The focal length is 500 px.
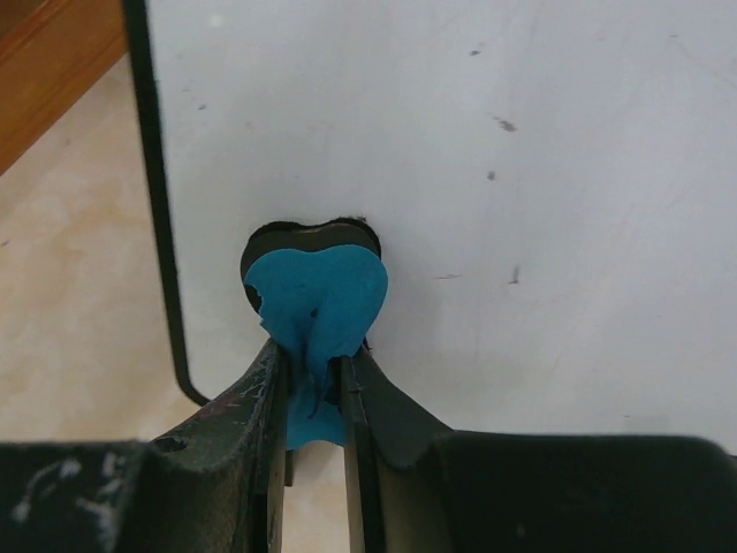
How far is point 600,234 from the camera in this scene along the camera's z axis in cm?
13.3

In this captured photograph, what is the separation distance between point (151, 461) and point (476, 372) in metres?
0.143

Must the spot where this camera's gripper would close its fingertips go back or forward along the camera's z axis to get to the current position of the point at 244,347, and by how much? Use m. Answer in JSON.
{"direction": "forward", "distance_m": 0.025}

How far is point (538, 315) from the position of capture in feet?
0.496

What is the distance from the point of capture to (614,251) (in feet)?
0.447

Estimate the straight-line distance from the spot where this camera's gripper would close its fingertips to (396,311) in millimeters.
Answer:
26

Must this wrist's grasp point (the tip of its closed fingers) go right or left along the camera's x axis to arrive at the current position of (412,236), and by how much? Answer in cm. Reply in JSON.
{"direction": "right", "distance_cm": 2.6}

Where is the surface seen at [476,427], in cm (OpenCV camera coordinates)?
(3.8, 5.5, 18.1)

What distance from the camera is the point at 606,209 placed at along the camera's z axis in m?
0.129

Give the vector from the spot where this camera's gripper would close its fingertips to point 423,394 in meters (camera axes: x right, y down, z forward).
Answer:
(0.033, 0.019, 0.025)

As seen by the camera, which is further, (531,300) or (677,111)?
(531,300)

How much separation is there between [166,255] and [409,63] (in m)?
0.092

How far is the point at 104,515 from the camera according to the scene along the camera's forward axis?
30 mm

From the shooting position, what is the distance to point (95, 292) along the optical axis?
0.220 metres

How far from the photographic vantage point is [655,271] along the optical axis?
140 millimetres

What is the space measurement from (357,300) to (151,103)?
0.074 metres

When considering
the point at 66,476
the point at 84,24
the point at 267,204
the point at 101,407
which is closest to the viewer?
the point at 66,476

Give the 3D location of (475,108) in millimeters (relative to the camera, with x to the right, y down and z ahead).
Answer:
(24, -38, 116)

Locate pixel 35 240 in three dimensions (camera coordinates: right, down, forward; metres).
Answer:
(-0.158, -0.017, 0.223)

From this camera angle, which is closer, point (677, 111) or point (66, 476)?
point (66, 476)

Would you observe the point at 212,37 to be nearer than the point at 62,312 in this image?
Yes

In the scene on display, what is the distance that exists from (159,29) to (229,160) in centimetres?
3.5

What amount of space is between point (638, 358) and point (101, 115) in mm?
262

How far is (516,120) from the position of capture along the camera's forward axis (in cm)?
11.6

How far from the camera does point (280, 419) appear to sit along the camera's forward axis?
0.280ft

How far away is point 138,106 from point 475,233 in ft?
0.315

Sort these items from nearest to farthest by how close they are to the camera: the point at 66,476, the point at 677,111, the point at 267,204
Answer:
the point at 66,476, the point at 677,111, the point at 267,204
